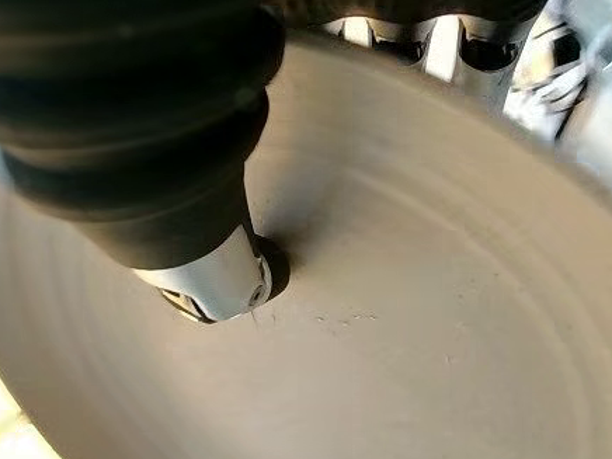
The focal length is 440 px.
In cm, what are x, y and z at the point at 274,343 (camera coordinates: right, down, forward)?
(-1.1, 3.9, 15.0)

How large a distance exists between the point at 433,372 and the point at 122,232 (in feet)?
0.30

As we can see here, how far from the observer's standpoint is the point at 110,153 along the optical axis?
6.4 centimetres

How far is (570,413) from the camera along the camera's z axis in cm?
11.4

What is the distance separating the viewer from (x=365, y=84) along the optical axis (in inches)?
3.41

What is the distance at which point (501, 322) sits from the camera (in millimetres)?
107

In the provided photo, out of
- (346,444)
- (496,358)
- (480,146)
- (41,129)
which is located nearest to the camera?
(41,129)

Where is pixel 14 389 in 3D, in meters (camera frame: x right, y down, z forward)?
(-0.108, 0.060, 0.169)

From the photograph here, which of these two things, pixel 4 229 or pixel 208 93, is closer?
pixel 208 93

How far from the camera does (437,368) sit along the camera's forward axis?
0.403 ft

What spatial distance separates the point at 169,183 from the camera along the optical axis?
0.225 feet

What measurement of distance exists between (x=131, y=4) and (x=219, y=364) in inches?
5.33

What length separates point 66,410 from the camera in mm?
175

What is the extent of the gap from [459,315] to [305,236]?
0.04 meters

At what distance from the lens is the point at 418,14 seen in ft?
0.35

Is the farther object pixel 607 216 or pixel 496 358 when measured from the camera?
pixel 496 358

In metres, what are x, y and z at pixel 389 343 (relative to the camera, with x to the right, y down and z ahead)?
(0.024, 0.033, 0.125)

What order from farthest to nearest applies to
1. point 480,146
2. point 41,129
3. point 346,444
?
1. point 346,444
2. point 480,146
3. point 41,129

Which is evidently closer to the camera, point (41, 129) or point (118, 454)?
point (41, 129)

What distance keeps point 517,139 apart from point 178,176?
0.06m

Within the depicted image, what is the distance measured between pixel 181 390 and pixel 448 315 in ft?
0.37

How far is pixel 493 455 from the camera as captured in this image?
0.14 metres

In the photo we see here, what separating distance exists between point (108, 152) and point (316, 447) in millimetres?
140
